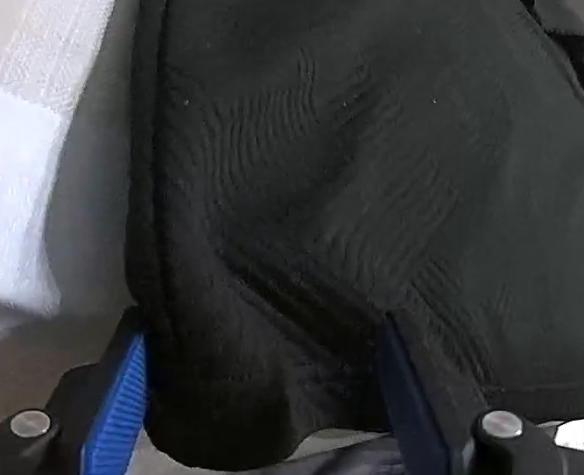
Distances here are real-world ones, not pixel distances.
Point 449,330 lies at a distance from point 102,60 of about 17.7 cm.
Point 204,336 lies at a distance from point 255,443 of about 3.4 cm.
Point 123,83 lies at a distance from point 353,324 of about 11.1 cm.
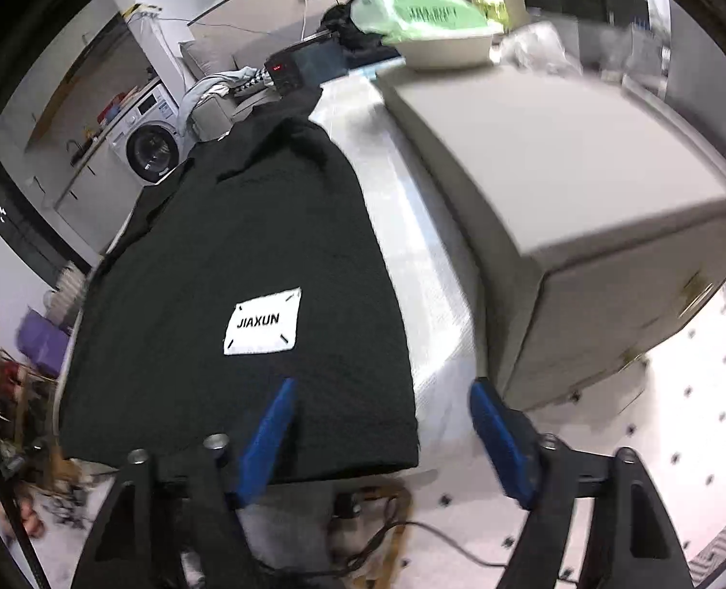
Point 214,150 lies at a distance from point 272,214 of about 40.3 cm.
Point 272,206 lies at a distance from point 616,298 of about 30.0 cm.
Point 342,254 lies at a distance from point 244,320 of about 8.4 cm.
